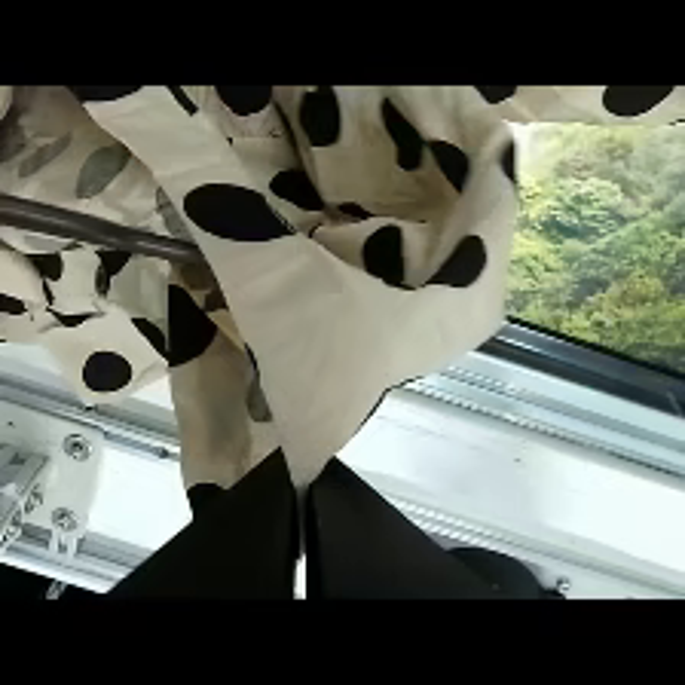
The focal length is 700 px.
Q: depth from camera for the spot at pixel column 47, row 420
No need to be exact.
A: 47 cm
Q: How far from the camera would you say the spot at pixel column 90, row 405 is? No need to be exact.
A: 46 cm
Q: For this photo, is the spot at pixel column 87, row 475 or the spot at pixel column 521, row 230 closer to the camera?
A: the spot at pixel column 521, row 230
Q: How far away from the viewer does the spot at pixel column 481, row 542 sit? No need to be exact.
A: 48 cm
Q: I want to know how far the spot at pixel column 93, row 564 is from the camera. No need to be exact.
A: 55 cm
